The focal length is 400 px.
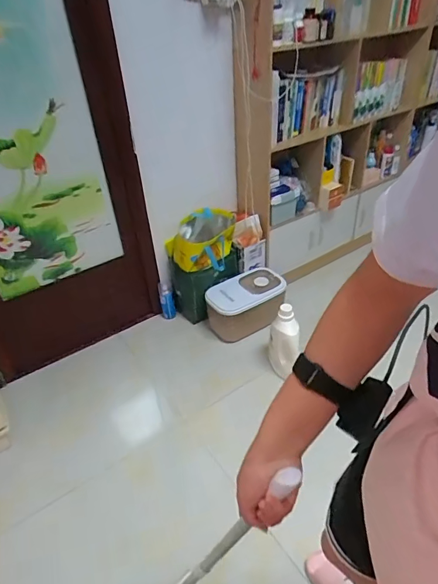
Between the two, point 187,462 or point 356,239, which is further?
point 356,239

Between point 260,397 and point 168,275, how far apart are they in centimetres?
71.3

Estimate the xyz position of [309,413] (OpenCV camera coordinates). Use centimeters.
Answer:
(9.9, 13.3, 44.0)

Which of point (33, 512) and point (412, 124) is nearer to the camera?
point (33, 512)

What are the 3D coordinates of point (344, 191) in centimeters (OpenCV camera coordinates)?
(62.6, -50.1, 201.1)

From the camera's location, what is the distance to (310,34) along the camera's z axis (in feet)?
4.846

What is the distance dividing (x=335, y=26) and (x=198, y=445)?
1.722 meters

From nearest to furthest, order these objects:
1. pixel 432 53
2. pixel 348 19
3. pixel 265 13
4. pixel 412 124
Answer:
pixel 265 13 → pixel 348 19 → pixel 432 53 → pixel 412 124

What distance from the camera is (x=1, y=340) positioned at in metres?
1.602

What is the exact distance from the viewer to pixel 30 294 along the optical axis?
161.6cm

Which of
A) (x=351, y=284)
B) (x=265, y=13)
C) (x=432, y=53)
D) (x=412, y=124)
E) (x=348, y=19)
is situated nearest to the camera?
(x=351, y=284)

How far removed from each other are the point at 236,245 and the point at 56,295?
0.811 meters

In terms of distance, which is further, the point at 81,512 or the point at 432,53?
the point at 432,53

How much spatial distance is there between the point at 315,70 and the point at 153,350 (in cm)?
141.3

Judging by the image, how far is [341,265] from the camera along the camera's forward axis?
2.205 m

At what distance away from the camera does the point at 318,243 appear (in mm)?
2119

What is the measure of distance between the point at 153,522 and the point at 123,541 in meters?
0.127

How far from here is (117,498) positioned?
1561mm

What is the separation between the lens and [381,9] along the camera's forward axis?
167.6 centimetres

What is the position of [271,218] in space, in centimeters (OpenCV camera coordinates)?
(24.8, -34.4, 188.7)

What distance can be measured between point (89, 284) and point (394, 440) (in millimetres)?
1536

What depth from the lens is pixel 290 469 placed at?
0.432 m

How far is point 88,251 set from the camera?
5.479ft
